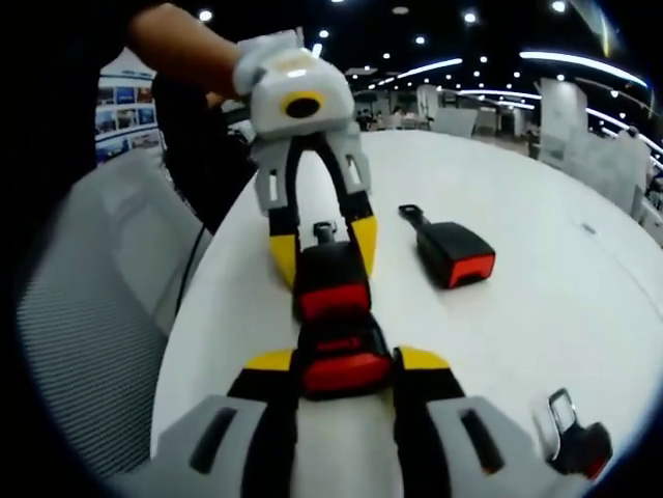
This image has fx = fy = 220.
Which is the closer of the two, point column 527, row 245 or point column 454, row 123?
Point column 527, row 245 is closer to the camera.

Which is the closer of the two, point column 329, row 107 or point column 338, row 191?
Point column 329, row 107 is closer to the camera.

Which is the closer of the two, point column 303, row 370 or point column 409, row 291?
Point column 303, row 370 is closer to the camera.

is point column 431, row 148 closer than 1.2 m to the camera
Yes

